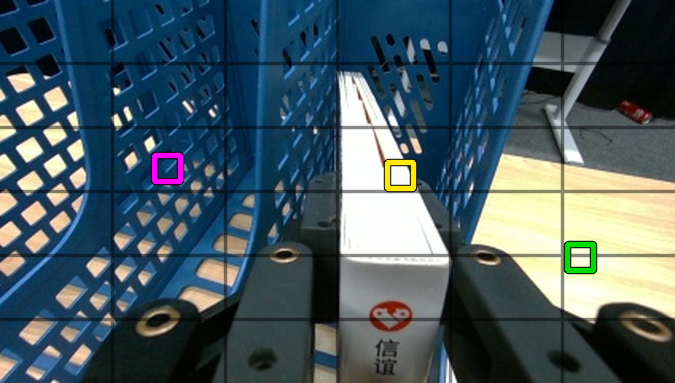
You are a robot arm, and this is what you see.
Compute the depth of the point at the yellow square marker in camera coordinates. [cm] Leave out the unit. 9.3
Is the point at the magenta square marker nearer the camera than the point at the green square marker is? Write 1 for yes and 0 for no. 1
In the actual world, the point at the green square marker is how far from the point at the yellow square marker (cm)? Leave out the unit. 25.2
